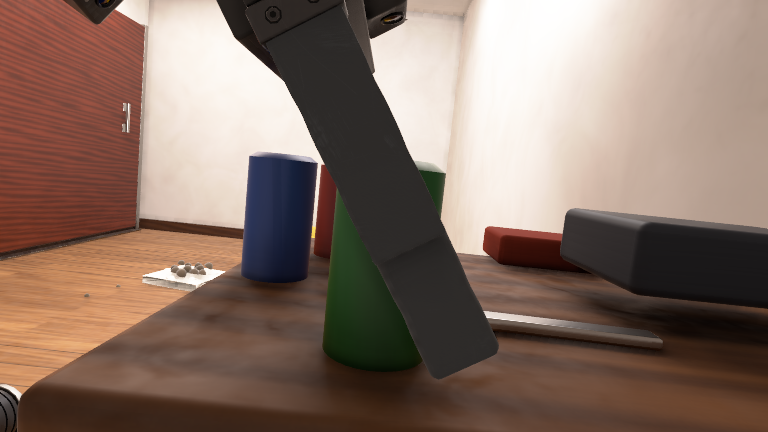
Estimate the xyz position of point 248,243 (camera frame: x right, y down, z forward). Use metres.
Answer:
(-0.101, 0.020, 0.320)

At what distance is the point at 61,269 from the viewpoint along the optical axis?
2.94 meters

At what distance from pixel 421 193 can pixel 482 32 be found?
3608mm

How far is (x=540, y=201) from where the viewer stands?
1689mm

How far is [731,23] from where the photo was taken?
79.2cm

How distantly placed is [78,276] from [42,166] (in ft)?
3.63

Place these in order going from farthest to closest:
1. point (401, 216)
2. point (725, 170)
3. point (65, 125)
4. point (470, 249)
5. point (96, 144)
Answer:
point (96, 144) > point (65, 125) > point (470, 249) > point (725, 170) > point (401, 216)

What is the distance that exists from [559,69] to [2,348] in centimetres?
249.1

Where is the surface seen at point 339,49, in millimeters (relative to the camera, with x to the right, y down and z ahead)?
(-13, -49, 126)

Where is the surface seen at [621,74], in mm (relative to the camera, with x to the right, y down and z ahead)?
(645, -384, 1169)

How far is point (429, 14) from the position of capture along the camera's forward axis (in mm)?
4534

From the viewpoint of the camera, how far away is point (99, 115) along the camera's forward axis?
388.0cm

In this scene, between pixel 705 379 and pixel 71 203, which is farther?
pixel 71 203

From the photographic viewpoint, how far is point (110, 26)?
3903mm

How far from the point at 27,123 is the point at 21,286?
4.372 ft

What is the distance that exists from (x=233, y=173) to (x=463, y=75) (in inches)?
103.96

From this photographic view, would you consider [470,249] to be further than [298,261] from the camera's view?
Yes

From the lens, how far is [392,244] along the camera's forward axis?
0.432ft

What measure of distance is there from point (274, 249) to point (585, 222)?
0.824 feet

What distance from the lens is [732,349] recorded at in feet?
0.90

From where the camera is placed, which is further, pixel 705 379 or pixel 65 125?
pixel 65 125

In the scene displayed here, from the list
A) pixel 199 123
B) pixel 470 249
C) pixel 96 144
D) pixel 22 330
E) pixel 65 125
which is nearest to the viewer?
pixel 22 330

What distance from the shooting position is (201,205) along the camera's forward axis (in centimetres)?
476.5
